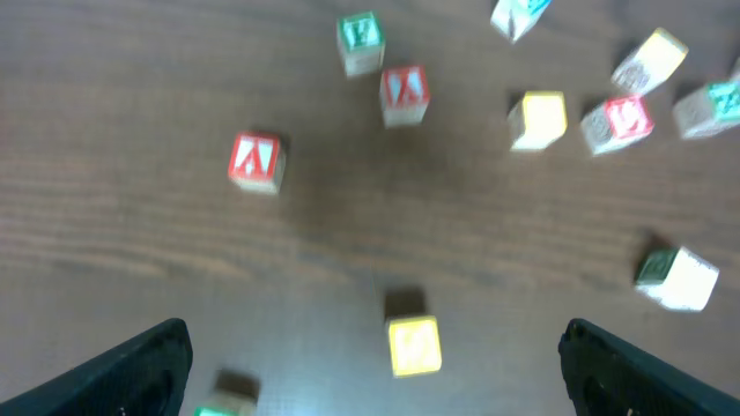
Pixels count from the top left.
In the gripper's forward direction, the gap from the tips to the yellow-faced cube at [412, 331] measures 0.11m.
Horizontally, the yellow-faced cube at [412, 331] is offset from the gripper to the right.
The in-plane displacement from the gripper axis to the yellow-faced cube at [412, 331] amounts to 0.03m right and 0.10m down.
